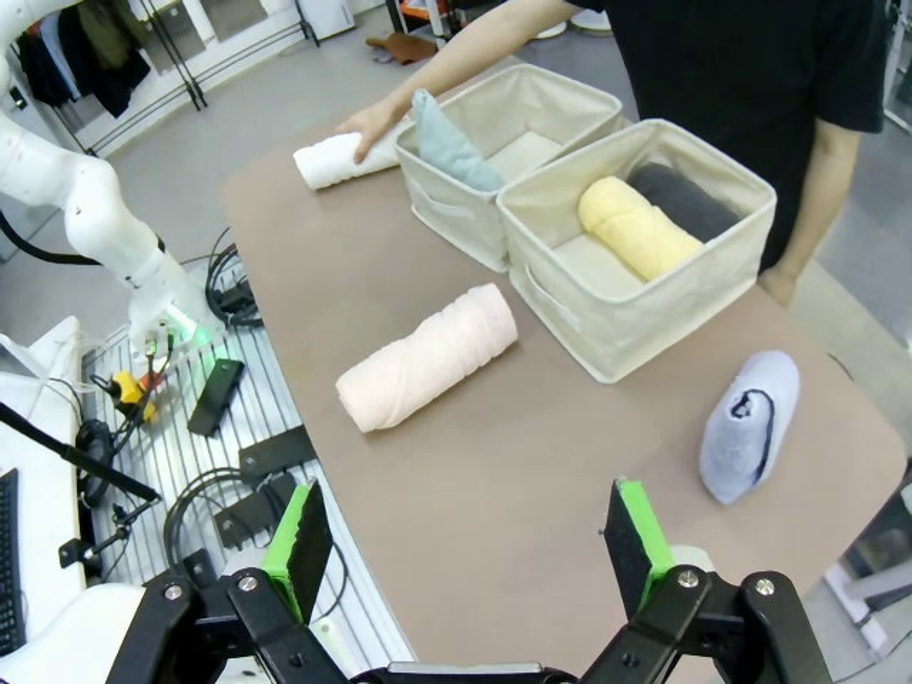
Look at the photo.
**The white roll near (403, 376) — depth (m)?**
0.564 m

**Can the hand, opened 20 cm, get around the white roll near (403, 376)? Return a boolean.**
true

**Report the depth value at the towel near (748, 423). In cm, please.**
34.3 cm

